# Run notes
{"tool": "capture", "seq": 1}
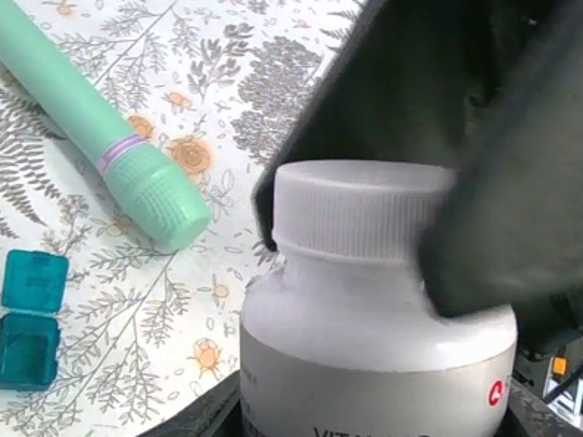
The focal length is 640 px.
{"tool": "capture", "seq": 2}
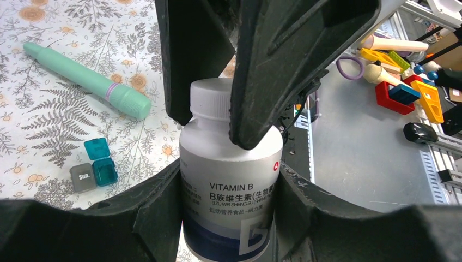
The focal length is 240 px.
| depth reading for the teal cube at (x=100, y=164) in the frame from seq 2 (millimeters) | 349 |
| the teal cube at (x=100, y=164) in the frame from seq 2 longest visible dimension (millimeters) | 70 |
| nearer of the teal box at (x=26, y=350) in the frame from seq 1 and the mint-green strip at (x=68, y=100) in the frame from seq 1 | teal box |
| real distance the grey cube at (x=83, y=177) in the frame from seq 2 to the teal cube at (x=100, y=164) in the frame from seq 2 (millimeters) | 28 |
